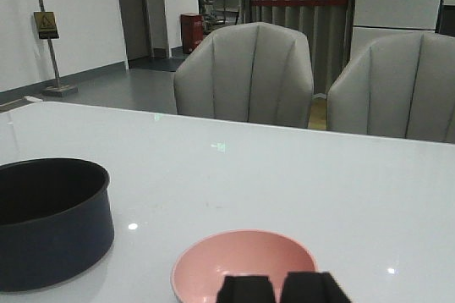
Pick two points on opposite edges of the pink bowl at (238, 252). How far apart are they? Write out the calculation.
Actual size ~ 13.4 cm
Edge pixels: (174, 291), (305, 248)
Apparent size = sqrt((305 - 174)**2 + (291 - 248)**2) = 138 px
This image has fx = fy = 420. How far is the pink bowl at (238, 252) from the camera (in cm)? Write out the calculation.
Depth = focal length * actual size / apparent size = 420 * 13.4 / 138 = 40.8 cm
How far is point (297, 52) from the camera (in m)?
1.324
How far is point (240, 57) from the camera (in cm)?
141.7
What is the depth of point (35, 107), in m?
1.058
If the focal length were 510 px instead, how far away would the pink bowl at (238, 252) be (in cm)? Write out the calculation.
Depth = focal length * actual size / apparent size = 510 * 13.4 / 138 = 49.5 cm
